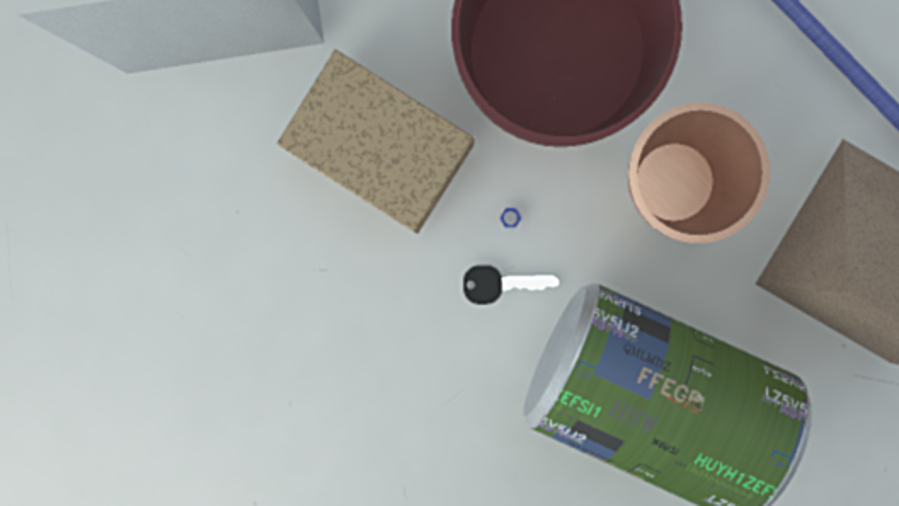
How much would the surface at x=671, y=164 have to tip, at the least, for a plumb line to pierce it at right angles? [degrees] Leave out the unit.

0

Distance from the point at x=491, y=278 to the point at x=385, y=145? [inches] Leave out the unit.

3.4

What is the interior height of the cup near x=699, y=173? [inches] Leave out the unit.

1.7

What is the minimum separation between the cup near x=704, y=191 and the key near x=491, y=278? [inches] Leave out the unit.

2.0

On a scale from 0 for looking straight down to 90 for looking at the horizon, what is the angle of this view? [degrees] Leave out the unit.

2

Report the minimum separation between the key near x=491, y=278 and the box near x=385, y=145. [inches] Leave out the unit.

1.2

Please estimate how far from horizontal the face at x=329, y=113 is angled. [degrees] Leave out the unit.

0

